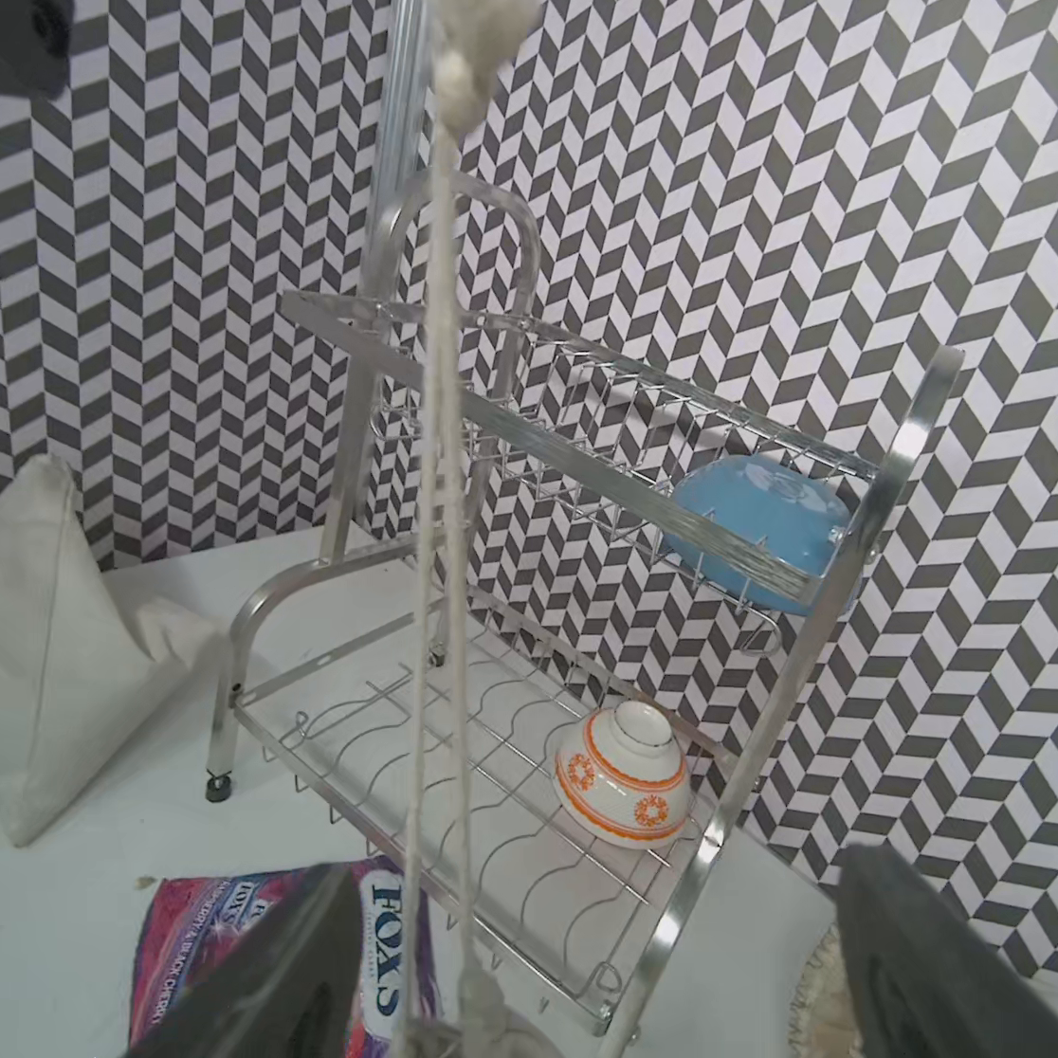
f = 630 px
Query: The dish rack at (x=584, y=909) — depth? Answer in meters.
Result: Somewhere near 0.475 meters.
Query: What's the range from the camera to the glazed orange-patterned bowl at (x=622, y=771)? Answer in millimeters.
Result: The depth is 473 millimeters.
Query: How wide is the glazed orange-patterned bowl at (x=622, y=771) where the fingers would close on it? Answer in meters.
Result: 0.101 meters
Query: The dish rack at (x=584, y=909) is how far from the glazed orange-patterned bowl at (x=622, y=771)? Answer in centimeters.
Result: The distance is about 10.1 centimeters.
